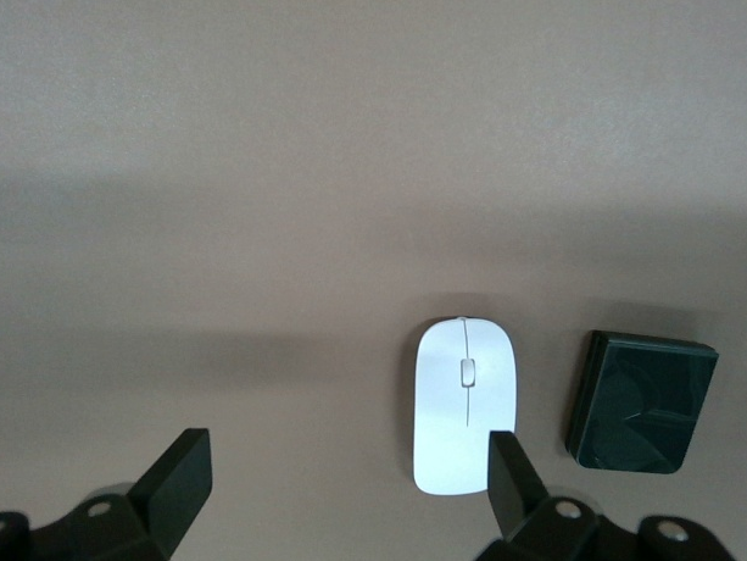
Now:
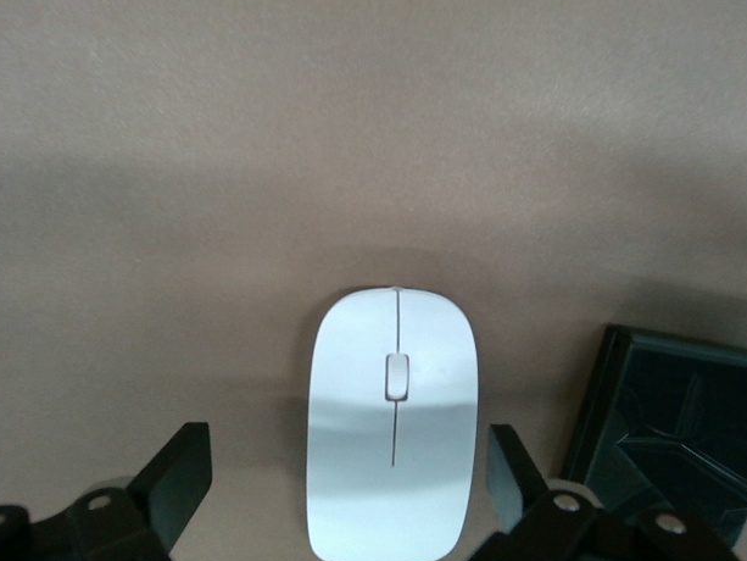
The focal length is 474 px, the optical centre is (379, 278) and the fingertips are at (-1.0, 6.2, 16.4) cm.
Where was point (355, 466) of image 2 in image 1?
[444, 428]
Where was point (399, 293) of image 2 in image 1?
[465, 321]
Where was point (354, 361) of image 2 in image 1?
[441, 364]
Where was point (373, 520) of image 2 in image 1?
[455, 461]
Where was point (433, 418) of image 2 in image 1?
[490, 396]
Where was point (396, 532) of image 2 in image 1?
[469, 468]
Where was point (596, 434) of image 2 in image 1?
[588, 404]
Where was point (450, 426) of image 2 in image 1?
[500, 400]
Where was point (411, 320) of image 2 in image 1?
[474, 338]
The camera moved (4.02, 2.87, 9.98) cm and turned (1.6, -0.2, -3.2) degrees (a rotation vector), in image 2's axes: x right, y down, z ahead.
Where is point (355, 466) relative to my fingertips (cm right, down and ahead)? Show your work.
Match in image 1: (444, 428)
Lens distortion: small
With the camera's turn undone = (444, 428) rotated by (-1.6, 0.2, 3.2) degrees = (437, 446)
Parallax in x = 437 − 355 = 82 px
Pixels from centre = 437 − 379 = 58 px
Depth = (focal length × move right − pixels from centre × move ahead) ÷ parallax = (474 × 4.02 − 58 × 9.98) ÷ 82 = (1905.48 − 578.84) ÷ 82 = 1326.64 ÷ 82 = 16.2 cm
Right of the camera = (x − centre x) × depth ÷ focal length = (355 − 379) × 16.2 ÷ 474 = -0.8 cm
Down from the camera = (y − centre y) × depth ÷ focal length = (466 − 278) × 16.2 ÷ 474 = 6.4 cm
Offset = (right, down, depth) − fingertips = (-0.8, 6.4, 16.2) − (-1.0, 6.2, 16.4) = (0.2, 0.2, -0.2) cm
Would the fingertips close on that exact spot? yes
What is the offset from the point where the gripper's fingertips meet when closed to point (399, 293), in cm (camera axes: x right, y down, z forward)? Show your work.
Match in image 1: (465, 321)
Lens distortion: small
With the camera's turn undone = (465, 321) rotated by (-1.6, 0.2, 3.2) degrees = (464, 339)
Parallax in x = 464 − 399 = 65 px
Pixels from centre = 464 − 379 = 85 px
Depth = (focal length × move right − pixels from centre × move ahead) ÷ parallax = (474 × 4.02 − 85 × 9.98) ÷ 65 = (1905.48 − 848.3) ÷ 65 = 1057.18 ÷ 65 = 16.3 cm
Right of the camera = (x − centre x) × depth ÷ focal length = (399 − 379) × 16.3 ÷ 474 = 0.7 cm
Down from the camera = (y − centre y) × depth ÷ focal length = (293 − 278) × 16.3 ÷ 474 = 0.5 cm
Offset = (right, down, depth) − fingertips = (0.7, 0.5, 16.3) − (-1.0, 6.2, 16.4) = (1.7, -5.7, -0.1) cm
Would the fingertips close on that exact spot? no
